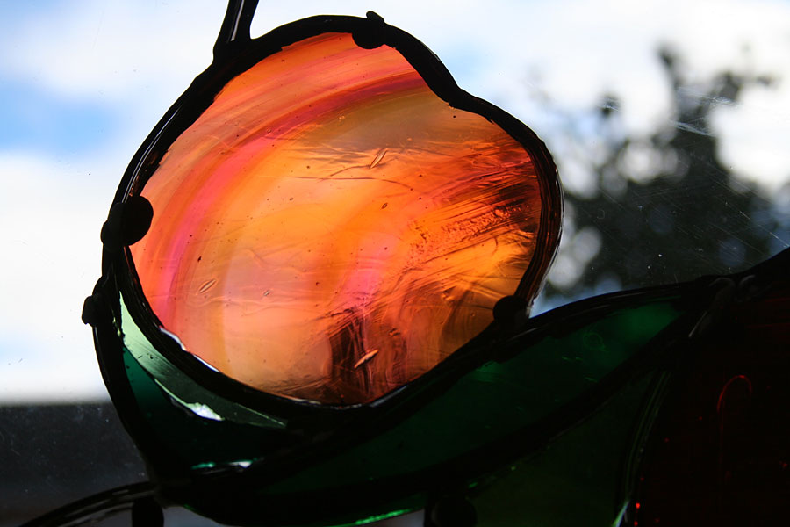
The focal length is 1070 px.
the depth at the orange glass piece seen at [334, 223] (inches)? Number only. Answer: 5.9
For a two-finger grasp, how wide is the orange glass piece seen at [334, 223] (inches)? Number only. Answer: 2.4
